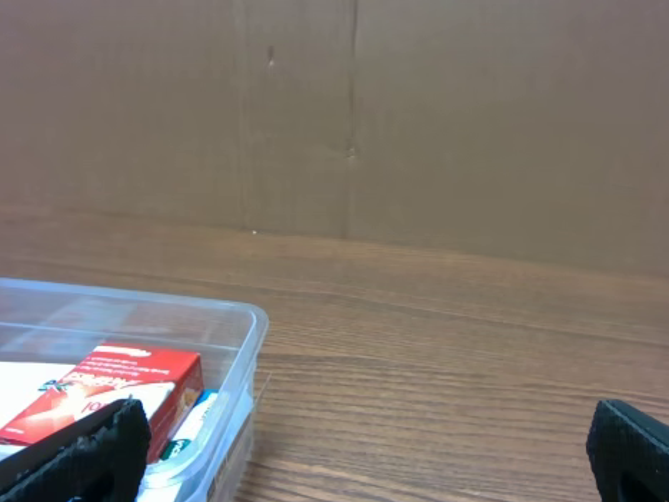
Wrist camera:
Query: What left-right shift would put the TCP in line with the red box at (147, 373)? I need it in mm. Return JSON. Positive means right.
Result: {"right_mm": -130}
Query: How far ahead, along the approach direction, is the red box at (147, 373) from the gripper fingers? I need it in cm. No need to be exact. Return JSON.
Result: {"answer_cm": 15}
